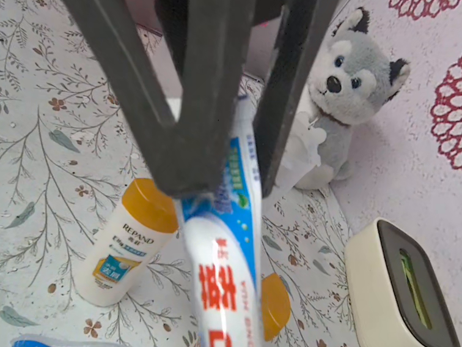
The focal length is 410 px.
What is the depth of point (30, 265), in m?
0.32
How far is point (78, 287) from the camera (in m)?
0.33
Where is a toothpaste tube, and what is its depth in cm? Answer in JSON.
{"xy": [223, 215], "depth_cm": 9.4}
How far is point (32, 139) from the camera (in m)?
0.39
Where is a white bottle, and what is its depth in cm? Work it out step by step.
Pixel: (137, 230)
Edge pixels: (102, 227), (146, 263)
Size in pixels = √((146 − 102)² + (263 − 227)²) = 57 px
Physical size ≈ 3.8 cm
Distance from the camera = focal length × physical size / size in pixels = 410 × 3.8 / 57 = 27.3 cm
